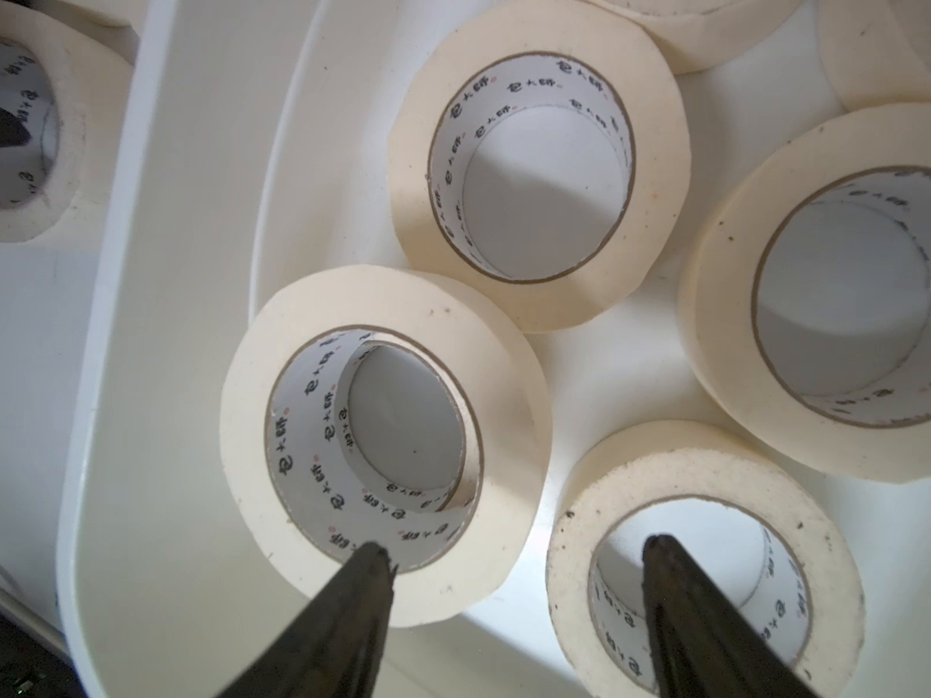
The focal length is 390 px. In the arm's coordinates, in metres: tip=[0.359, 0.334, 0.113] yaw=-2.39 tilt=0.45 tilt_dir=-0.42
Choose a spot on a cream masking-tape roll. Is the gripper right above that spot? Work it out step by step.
Cream masking-tape roll: pixel (678, 470)
Going straight down, the gripper lands at: (538, 514)
Error right in the picture ≈ 0.049 m
Error up in the picture ≈ 0.004 m
Picture right, in the arm's axes = (cos(yaw), sin(yaw)) = (cos(-2.39), sin(-2.39)) = (-0.731, -0.683)
Picture up, in the arm's axes = (-sin(yaw), cos(yaw)) = (0.683, -0.731)
Move = error right * picture right + error up * picture up = 0.049 * (-0.731, -0.683) + 0.004 * (0.683, -0.731) = (-0.033, -0.036) m
Goal = tip + move = (0.359, 0.334) + (-0.033, -0.036) = (0.326, 0.298) m
Length of the move = sqrt((-0.033)^2 + (-0.036)^2) = 0.049 m
Lined up (within 0.02 m)? 0.049 >= 0.02, so no
